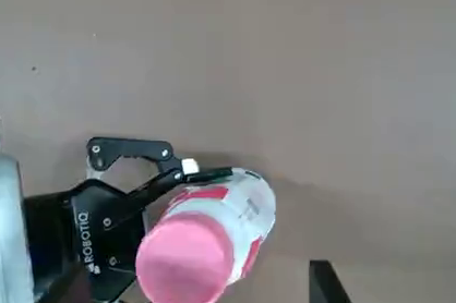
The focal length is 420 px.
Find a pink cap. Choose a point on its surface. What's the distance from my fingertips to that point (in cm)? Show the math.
Where the fingertips would meet: at (202, 268), depth ≈ 15.6 cm
Pink cap: at (186, 254), depth ≈ 17.5 cm
Ahead = object depth - fingertip depth = 17.5 - 15.6 = 1.9 cm
Right of the fingertips ≈ -0.8 cm
Down from the fingertips ≈ 0.1 cm
Distance = √(ahead² + right² + down²) = √(1.9² + (-0.8)² + 0.1²) = 2.1 cm
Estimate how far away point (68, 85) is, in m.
0.40
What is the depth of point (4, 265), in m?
0.19
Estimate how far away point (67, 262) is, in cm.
25.9
